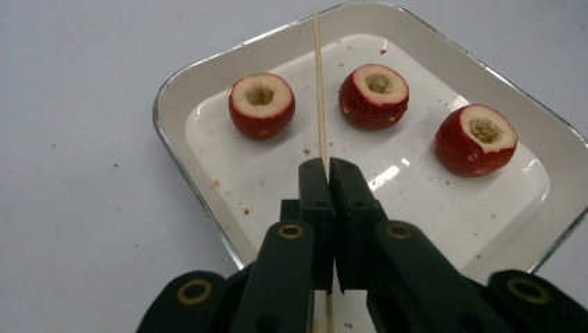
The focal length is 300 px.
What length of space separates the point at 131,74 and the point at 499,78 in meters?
0.190

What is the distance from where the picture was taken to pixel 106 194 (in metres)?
0.126

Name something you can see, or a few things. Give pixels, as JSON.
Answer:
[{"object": "thin pale wooden skewer", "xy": [319, 83]}]

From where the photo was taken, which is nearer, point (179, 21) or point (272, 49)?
point (272, 49)

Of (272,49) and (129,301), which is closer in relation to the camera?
(129,301)

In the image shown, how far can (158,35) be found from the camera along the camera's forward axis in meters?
0.179

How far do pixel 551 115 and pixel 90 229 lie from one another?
203 mm

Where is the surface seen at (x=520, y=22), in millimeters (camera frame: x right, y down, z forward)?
(155, -98, 204)

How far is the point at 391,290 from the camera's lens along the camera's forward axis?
0.063 m

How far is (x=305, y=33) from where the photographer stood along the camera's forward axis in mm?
165

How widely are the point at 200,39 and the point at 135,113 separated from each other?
0.062 meters

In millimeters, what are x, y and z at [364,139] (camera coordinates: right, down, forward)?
(33, -13, 143)

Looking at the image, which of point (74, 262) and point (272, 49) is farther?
point (272, 49)

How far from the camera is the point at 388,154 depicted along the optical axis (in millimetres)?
139

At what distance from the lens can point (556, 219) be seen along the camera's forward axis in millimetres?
118

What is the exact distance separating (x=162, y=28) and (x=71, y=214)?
12.1 centimetres

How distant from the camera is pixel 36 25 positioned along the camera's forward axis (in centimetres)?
17.8

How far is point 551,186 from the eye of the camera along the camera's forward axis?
0.134 meters
